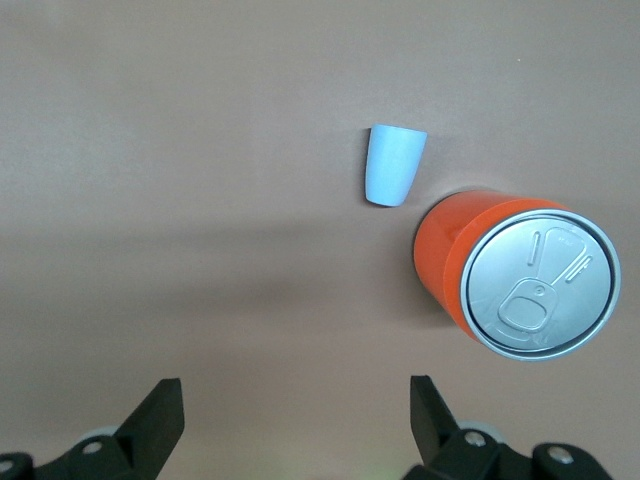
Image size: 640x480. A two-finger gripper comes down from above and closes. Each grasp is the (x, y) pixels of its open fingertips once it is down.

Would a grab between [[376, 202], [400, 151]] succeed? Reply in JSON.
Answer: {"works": false, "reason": "finger_hits_object"}

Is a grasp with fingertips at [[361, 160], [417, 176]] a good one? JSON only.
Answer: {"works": true}

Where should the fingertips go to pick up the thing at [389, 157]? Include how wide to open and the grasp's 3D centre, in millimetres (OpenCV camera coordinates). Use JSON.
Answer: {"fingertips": [[359, 162], [420, 172]], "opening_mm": 90, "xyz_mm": [99, -108, 563]}

